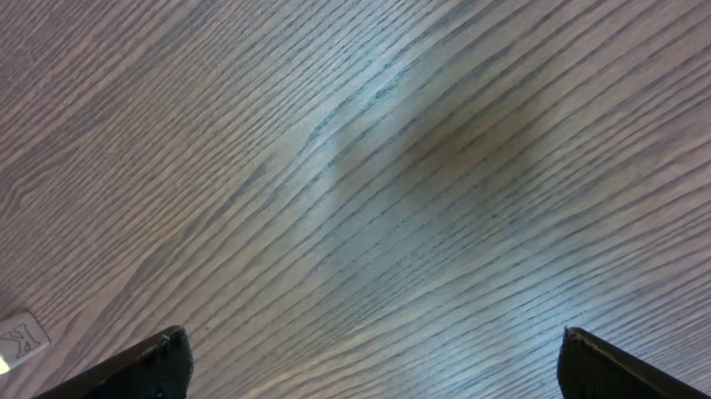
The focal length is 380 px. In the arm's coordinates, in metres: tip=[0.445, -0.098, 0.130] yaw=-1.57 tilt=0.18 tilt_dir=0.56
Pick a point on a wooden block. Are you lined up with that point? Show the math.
Wooden block: at (25, 339)
Where the gripper would land: (395, 204)
Gap right in the picture ≈ -0.263 m
Gap up in the picture ≈ -0.108 m
Picture right, in the arm's axes = (cos(yaw), sin(yaw)) = (cos(-1.57), sin(-1.57)) = (0.001, -1.000)
Picture up, in the arm's axes = (-sin(yaw), cos(yaw)) = (1.000, 0.001)
Move = gap right * picture right + gap up * picture up = -0.263 * (0.001, -1.000) + (-0.108) * (1.000, 0.001) = (-0.108, 0.263) m
New position = tip + move = (0.445, -0.098) + (-0.108, 0.263) = (0.337, 0.165) m
Distance to move = sqrt((-0.108)^2 + 0.263^2) = 0.284 m
Lined up (within 0.02 m)? 0.284 >= 0.02, so no
